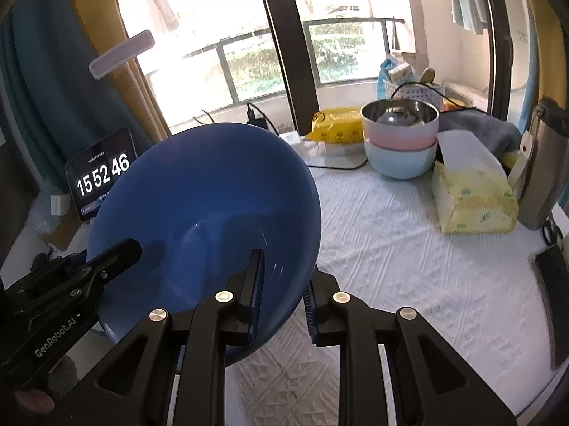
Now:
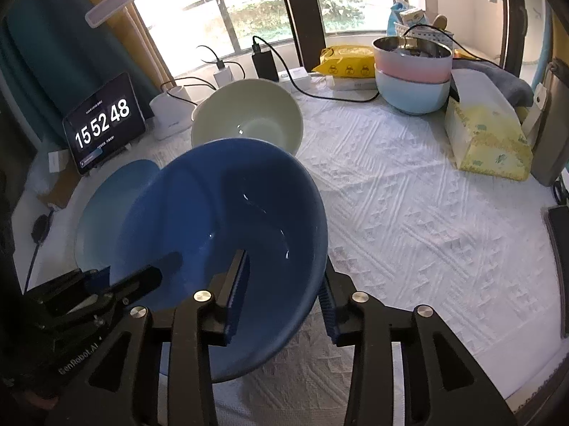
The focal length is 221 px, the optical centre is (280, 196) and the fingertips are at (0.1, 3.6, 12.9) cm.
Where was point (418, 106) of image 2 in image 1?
[405, 172]
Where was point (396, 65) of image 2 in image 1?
[383, 136]
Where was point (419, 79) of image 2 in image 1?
[405, 148]
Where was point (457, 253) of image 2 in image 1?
[437, 318]
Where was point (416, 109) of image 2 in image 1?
[403, 176]
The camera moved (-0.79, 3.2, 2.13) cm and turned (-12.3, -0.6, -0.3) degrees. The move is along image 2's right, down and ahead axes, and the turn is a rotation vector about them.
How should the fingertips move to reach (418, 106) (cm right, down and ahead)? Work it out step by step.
In image 1: (405, 172)
Lens distortion: too large to triangulate
Depth: about 23.4 cm
Right of the camera: about 18.3 cm
Down from the camera: about -12.0 cm
Offset = (right, down, depth) - fingertips = (18.3, -12.0, 23.4) - (0.1, 3.6, 12.9) = (18.2, -15.6, 10.5) cm
Would closing now pinch that exact spot? no
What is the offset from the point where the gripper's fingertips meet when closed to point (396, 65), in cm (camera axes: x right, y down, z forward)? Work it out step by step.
In image 1: (383, 136)
Lens distortion: too large to triangulate
Depth: about 20.7 cm
Right of the camera: about 14.1 cm
Down from the camera: about -15.9 cm
Offset = (right, down, depth) - fingertips = (14.1, -15.9, 20.7) - (0.1, 3.6, 12.9) = (14.0, -19.5, 7.8) cm
Would closing now pinch that exact spot? no
